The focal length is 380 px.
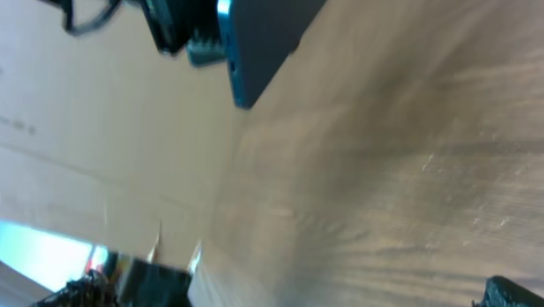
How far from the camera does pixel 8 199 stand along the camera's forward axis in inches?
32.81

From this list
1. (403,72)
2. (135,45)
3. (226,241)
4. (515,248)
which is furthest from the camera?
(135,45)

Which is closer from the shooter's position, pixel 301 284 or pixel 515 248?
pixel 515 248

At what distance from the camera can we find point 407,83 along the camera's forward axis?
15.99 inches

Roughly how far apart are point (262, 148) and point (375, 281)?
0.509 metres

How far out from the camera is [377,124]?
43.4cm

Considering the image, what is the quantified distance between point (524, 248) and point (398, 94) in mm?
230

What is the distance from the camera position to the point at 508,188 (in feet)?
0.824

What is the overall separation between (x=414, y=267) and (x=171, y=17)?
26.9 centimetres

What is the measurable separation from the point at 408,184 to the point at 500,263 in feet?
0.398

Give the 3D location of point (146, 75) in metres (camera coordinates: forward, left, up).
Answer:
(0.942, 0.302, 0.190)

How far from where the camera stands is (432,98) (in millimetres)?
358

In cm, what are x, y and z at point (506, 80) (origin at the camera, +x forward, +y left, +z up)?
(28.5, -18.9, 5.9)

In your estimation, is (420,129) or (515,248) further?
(420,129)

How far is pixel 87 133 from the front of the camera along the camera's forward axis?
88.9 cm

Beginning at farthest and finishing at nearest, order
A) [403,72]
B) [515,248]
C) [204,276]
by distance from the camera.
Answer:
[204,276]
[403,72]
[515,248]

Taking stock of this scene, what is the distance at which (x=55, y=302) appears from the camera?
7.9cm

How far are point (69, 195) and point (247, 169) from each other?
15.74 inches

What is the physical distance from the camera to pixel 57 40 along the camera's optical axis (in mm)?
882

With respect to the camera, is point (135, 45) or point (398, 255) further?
point (135, 45)

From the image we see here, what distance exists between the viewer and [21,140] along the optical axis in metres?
0.847

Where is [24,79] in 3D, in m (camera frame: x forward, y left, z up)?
(0.856, 0.535, 0.162)

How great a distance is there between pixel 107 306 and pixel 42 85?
0.921 m
